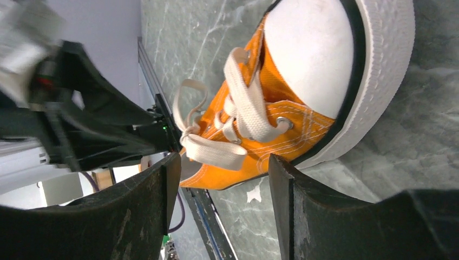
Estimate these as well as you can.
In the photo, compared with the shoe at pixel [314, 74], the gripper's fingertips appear lower.
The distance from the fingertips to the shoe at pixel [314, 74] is 0.076 m.
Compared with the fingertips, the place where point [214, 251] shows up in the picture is lower.
